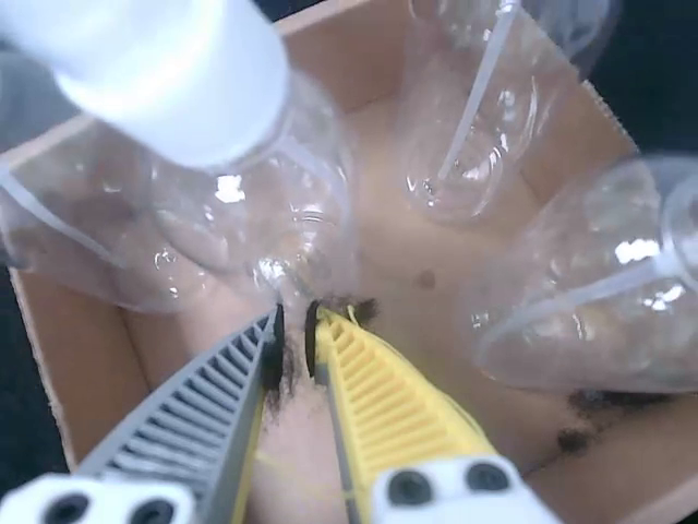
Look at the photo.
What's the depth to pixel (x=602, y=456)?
138 mm
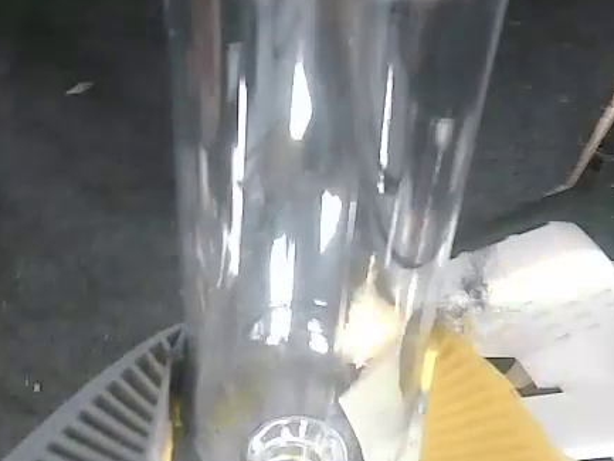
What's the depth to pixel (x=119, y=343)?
190 mm
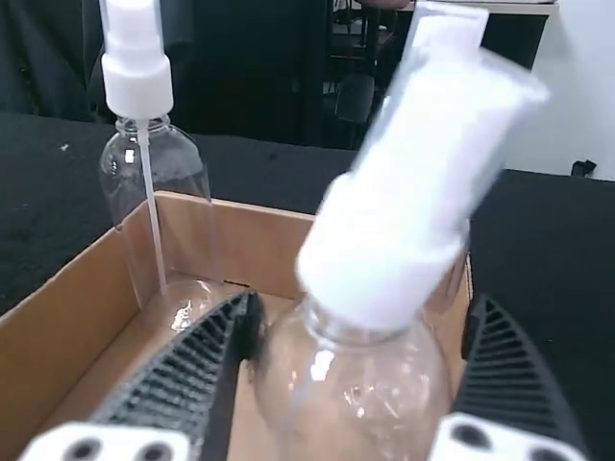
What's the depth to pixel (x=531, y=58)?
1388 mm
